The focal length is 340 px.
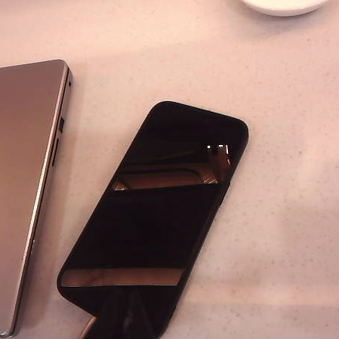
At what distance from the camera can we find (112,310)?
0.287ft

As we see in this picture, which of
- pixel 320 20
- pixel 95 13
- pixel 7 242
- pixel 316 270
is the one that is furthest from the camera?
pixel 95 13

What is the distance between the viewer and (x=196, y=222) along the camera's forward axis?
228 mm

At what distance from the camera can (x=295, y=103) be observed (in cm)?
26.7

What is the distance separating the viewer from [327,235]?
0.715ft

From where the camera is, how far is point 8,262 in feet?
0.75

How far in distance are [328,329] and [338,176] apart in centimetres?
9.6

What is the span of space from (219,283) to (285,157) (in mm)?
100

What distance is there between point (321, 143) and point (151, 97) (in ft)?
0.46

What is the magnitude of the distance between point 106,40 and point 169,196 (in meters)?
0.19

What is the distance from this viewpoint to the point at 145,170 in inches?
9.94

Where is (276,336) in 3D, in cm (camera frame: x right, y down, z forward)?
(6.1, 9.5, 19.7)

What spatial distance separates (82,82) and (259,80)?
16.0cm

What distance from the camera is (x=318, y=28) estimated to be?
0.970 ft

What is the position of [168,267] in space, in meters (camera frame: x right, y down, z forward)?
(-0.001, 0.062, 0.218)

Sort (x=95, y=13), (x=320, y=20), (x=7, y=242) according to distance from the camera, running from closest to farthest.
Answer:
(x=7, y=242) < (x=320, y=20) < (x=95, y=13)

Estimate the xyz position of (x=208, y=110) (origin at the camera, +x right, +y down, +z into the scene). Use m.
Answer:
(0.032, -0.048, 0.279)

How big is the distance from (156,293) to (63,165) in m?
0.13

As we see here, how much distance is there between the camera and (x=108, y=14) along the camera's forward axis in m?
0.36

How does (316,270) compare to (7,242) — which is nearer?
(316,270)

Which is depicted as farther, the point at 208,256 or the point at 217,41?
the point at 217,41

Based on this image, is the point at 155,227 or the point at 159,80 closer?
the point at 155,227

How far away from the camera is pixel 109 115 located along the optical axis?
298 mm
